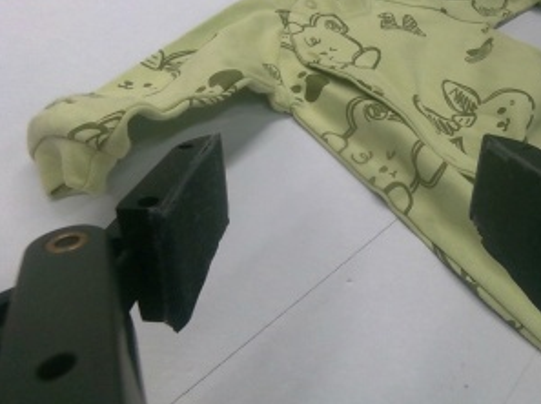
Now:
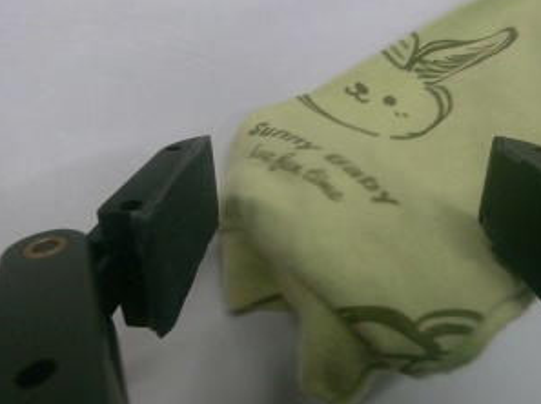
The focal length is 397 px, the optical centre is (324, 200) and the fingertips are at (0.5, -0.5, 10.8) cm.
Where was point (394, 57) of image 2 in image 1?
[149, 64]
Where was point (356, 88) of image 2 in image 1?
[124, 83]
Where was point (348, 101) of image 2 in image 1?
[120, 89]
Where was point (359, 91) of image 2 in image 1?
[127, 84]
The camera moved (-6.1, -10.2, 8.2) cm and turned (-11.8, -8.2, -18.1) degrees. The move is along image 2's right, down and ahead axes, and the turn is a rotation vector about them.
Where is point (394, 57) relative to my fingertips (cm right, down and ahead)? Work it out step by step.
Same point in image 1: (149, 64)
Lens distortion: small
With the camera's turn undone = (149, 64) rotated by (11.8, 8.2, 18.1) degrees = (264, -70)
Disparity in x = 264 - 394 = -130 px
Pixels from centre = 264 - 324 = -60 px
Depth = (focal length * move right - pixels from centre * move ahead) / disparity = (397 * (-6.1) - (-60) * 8.2) / (-130) = (-2421.7 - (-492)) / (-130) = -1929.7 / (-130) = 14.8 cm
Right of the camera = (x - centre x) * depth / focal length = (394 - 324) * 14.8 / 397 = 2.6 cm
Down from the camera = (y - centre y) * depth / focal length = (57 - 200) * 14.8 / 397 = -5.3 cm
From the fingertips = (right, down, depth) - fingertips = (2.6, -5.3, 14.8) - (0.5, -0.5, 10.8) = (2.1, -4.8, 4.0) cm
Between the fingers? no
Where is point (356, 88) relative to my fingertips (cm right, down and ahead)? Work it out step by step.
Same point in image 1: (124, 83)
Lens distortion: small
With the camera's turn undone = (124, 83) rotated by (11.8, 8.2, 18.1) degrees = (234, -55)
Disparity in y = -55 - 88 = -143 px
Pixels from centre = -55 - 200 = -255 px
Depth = (focal length * move down - pixels from centre * move ahead) / disparity = (397 * (-10.2) - (-255) * 8.2) / (-143) = (-4049.4 - (-2091)) / (-143) = -1958.4 / (-143) = 13.7 cm
Right of the camera = (x - centre x) * depth / focal length = (356 - 324) * 13.7 / 397 = 1.1 cm
Down from the camera = (y - centre y) * depth / focal length = (88 - 200) * 13.7 / 397 = -3.9 cm
From the fingertips = (right, down, depth) - fingertips = (1.1, -3.9, 13.7) - (0.5, -0.5, 10.8) = (0.6, -3.4, 2.9) cm
Between the fingers? no
